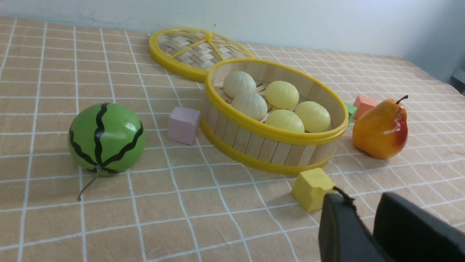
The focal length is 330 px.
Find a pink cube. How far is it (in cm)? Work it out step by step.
Pixel: (184, 116)
Opposite edges: (179, 142), (187, 108)
Apparent size = √((187 - 179)² + (142 - 108)²) = 35 px
Actual size ≈ 4.7 cm
Distance = focal length × actual size / apparent size = 330 × 4.7 / 35 = 44.3 cm
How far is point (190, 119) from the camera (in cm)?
42.3
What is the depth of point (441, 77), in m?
1.237
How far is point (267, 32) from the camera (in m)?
0.842
